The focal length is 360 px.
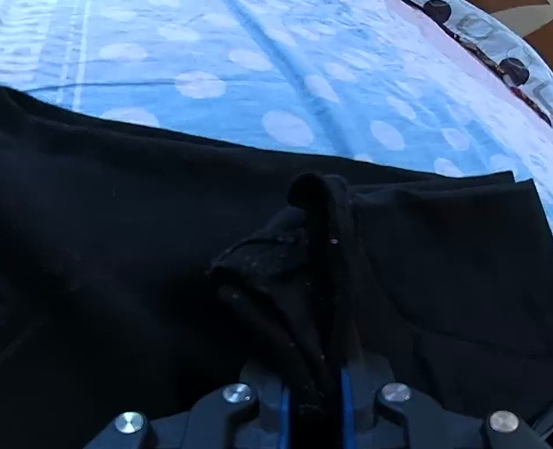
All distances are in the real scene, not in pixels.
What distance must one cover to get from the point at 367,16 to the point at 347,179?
1.477 ft

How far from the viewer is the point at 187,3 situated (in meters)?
0.264

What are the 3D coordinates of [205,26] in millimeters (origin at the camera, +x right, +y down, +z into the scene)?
(-59, -156, 244)

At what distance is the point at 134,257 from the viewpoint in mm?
108

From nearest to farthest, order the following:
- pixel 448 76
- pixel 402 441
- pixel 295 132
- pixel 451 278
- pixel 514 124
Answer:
pixel 402 441
pixel 451 278
pixel 295 132
pixel 514 124
pixel 448 76

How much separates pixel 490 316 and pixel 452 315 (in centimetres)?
3.0

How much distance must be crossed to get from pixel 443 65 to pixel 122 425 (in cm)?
59.1

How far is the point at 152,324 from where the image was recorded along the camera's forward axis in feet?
0.322

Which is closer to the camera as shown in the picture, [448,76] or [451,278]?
[451,278]

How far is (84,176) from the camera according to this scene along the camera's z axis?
120 mm

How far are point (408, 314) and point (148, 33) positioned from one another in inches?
9.49

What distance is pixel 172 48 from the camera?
21.0 centimetres

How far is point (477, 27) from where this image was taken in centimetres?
69.7

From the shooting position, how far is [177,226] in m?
0.124

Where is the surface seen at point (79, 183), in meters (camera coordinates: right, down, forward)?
(-0.074, -0.016, 0.117)

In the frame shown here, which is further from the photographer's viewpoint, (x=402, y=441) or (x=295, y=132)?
(x=295, y=132)

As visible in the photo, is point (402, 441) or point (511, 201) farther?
point (511, 201)

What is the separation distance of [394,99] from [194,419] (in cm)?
28.9

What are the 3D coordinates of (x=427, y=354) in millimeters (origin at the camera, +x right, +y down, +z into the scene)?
(64, 56, 135)

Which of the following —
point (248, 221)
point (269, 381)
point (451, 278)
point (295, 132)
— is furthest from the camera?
point (295, 132)

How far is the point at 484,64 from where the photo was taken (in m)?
0.691

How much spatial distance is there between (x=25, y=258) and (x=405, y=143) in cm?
24.0

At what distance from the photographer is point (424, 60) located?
0.444 metres
